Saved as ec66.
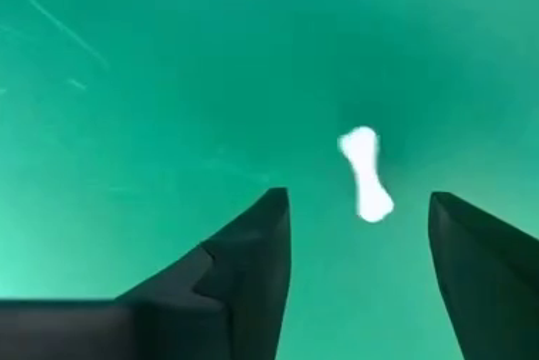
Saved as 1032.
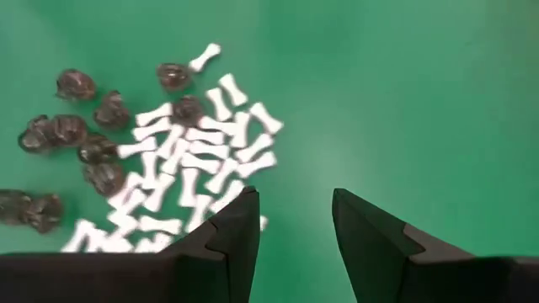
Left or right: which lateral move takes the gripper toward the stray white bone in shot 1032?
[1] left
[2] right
[1] left
